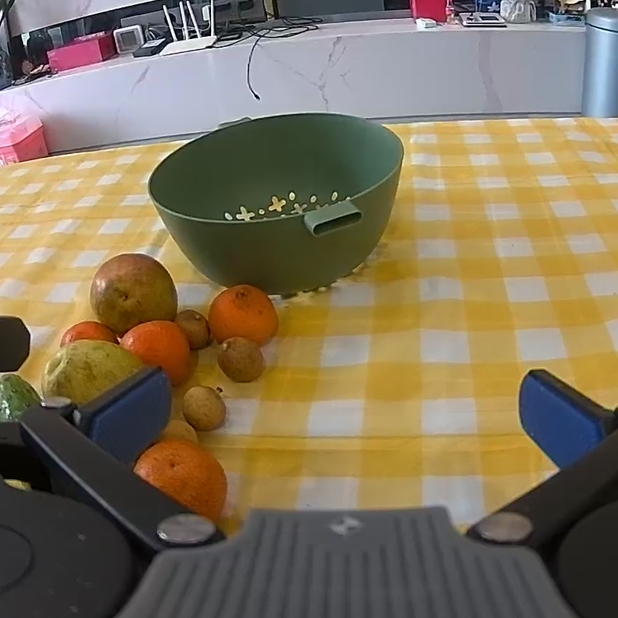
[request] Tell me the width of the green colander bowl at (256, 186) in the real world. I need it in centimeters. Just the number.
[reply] 15.8
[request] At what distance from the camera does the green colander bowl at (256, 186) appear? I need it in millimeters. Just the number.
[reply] 493
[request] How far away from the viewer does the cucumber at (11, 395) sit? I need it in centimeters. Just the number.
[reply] 25.6
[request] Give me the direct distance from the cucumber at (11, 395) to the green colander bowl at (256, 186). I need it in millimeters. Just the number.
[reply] 294
